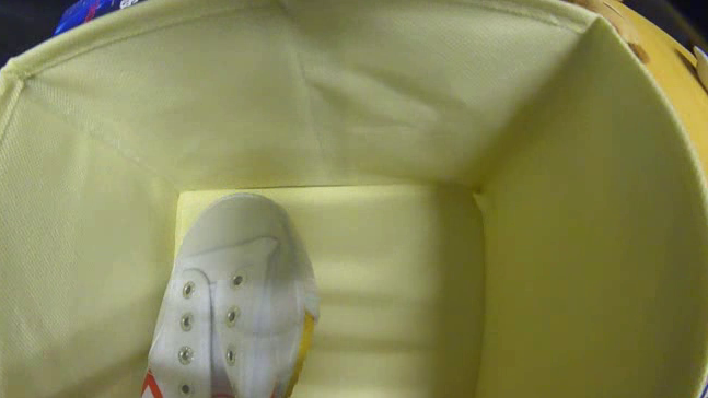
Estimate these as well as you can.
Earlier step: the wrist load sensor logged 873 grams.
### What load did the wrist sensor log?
873 grams

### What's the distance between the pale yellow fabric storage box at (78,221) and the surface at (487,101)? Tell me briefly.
Roughly 177 millimeters in a straight line.

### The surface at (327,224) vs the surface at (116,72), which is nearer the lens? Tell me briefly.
The surface at (116,72) is nearer the lens.

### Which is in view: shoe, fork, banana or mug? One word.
Shoe

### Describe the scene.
The camera looks down into a pale yellow fabric box with creased sides. A white shoe-shaped item with metal eyelets and no laces lies at the bottom, toward the left. Bits of blue and orange-yellow items show outside the box at the top corners.

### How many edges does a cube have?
12 edges

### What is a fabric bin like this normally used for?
It is normally used for storing and organizing household items.

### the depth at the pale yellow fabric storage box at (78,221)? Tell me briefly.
I'd say 116 millimeters.

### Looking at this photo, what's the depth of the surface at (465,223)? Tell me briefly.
It's about 220 millimeters away.

